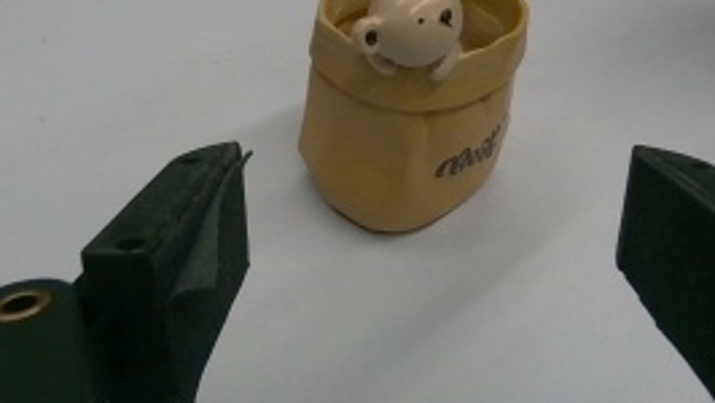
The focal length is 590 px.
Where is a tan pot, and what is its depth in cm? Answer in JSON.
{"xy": [401, 132], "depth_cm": 19.5}
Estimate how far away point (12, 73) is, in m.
0.291
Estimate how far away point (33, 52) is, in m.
0.306
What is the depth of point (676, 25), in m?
0.367
